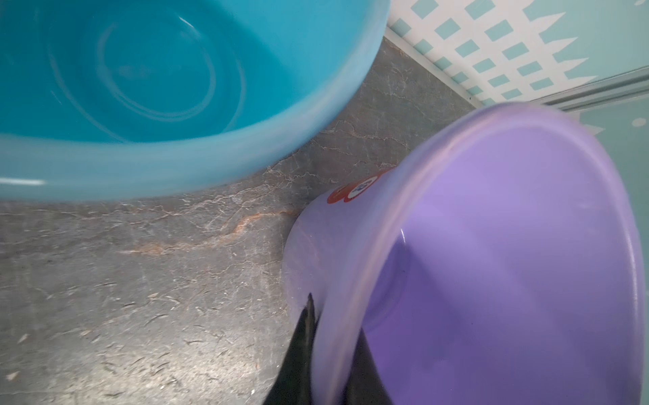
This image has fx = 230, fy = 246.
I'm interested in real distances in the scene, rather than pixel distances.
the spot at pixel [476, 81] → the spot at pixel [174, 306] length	63.2 cm
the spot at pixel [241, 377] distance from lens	24.5 cm
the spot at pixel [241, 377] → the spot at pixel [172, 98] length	27.8 cm
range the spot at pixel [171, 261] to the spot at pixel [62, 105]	14.2 cm
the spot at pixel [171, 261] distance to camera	21.4 cm
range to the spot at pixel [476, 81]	48.4 cm
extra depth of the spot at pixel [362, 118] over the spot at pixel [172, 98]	11.6 cm
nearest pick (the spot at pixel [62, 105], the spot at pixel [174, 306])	the spot at pixel [62, 105]
